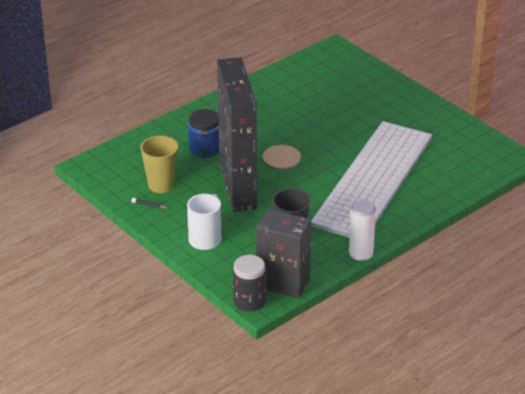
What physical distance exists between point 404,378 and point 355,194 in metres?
0.893

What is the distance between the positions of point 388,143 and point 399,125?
8.0 cm

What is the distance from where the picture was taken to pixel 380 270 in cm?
452.0

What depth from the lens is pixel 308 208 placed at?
3.271 meters

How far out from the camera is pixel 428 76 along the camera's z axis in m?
5.342

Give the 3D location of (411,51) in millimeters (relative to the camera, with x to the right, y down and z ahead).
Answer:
(543, -531, 5473)

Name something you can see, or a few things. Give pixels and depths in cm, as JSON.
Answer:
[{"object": "mug", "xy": [204, 222], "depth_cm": 327.4}, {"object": "keyboard", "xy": [372, 176], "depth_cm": 350.9}]

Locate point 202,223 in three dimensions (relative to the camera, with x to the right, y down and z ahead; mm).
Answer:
(-132, 58, 3277)

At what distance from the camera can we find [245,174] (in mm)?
3365

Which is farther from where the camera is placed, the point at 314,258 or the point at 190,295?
the point at 190,295

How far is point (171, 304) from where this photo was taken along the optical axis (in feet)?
14.446

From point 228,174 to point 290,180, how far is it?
6.79 inches

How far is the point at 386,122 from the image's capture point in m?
3.677

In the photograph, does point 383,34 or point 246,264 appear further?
point 383,34

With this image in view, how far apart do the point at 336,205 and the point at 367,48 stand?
215.9 cm

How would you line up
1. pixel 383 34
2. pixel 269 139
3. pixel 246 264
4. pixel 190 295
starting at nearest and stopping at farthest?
pixel 246 264, pixel 269 139, pixel 190 295, pixel 383 34

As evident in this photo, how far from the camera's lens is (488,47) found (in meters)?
4.966

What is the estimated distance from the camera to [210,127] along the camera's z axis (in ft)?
11.597
